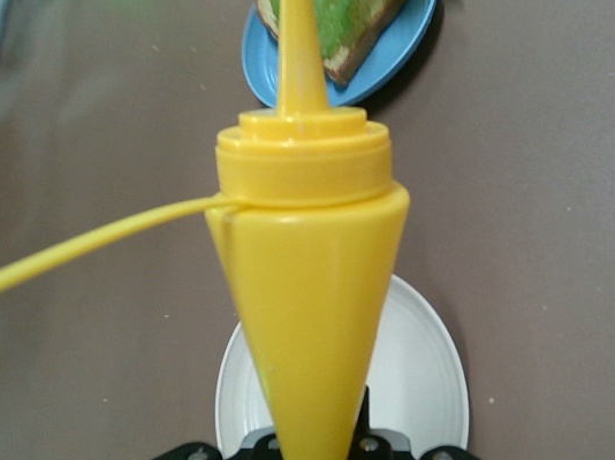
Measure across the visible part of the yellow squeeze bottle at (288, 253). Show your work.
Actual span ≈ 4.3 cm
Edge pixels: (226, 273), (404, 218)
Span in pixels = √((404 − 226)² + (273 − 218)²) = 186 px
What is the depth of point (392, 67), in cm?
35.6
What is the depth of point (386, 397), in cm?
30.3
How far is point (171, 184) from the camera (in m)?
0.490
